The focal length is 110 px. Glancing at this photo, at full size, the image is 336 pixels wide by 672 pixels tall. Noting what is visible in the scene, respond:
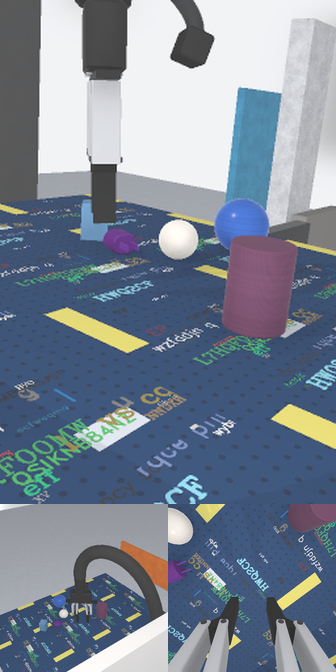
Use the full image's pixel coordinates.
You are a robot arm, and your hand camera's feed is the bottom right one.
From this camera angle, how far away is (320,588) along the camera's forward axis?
0.665 feet

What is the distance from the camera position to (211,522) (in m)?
0.17

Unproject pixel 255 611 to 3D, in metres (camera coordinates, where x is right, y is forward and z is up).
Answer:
(0.007, 0.216, -0.045)

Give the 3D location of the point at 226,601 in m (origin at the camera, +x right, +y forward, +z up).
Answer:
(-0.046, 0.210, -0.025)

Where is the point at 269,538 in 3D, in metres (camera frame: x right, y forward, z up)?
(0.028, 0.178, 0.078)

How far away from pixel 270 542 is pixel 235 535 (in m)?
0.06

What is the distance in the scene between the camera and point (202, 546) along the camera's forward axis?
182 mm

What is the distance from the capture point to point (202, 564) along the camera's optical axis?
19.0cm

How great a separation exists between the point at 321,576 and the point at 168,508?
9.50 inches

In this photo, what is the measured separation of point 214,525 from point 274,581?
0.428 ft

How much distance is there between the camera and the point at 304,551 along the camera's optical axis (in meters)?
0.18

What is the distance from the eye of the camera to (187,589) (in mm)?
203

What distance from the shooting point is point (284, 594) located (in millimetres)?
206

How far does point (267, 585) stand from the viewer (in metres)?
0.20

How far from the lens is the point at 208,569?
19.2 centimetres

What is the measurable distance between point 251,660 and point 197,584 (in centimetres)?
20.0
